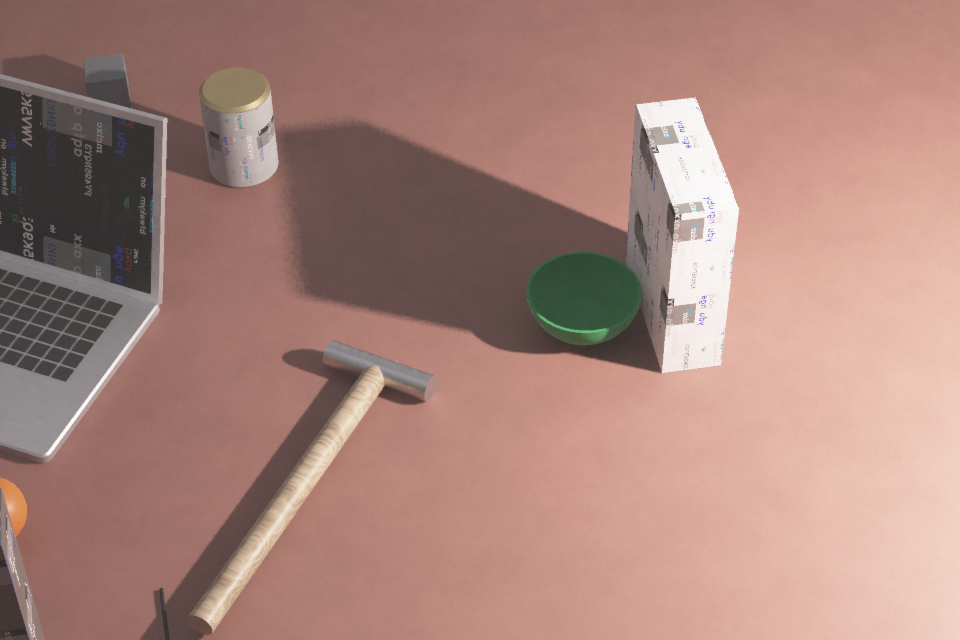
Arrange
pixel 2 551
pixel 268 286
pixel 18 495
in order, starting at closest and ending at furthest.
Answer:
pixel 2 551 → pixel 18 495 → pixel 268 286

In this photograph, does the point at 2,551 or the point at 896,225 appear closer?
the point at 2,551

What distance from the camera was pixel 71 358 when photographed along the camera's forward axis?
1.886m

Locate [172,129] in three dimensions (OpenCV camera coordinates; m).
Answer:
(-0.339, -0.210, 2.147)

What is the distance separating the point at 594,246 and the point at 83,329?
1.717 ft

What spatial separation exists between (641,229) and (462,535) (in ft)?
1.184

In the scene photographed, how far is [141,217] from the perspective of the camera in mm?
1899

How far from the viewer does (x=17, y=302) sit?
1.942m

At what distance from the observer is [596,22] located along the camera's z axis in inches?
89.62

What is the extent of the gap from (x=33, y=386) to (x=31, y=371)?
20mm

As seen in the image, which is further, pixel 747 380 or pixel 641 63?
pixel 641 63

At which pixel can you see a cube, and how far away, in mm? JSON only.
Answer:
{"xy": [107, 79], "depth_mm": 2138}

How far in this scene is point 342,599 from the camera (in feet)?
5.568

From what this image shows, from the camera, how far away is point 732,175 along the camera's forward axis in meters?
2.084

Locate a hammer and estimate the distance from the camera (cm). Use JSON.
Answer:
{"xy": [309, 470], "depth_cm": 176.9}

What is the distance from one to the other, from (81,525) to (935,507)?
772 mm

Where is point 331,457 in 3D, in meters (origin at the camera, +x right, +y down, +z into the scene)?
(-0.137, 0.126, 1.791)

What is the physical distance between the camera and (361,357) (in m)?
1.865

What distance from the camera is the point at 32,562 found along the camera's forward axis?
1.729m
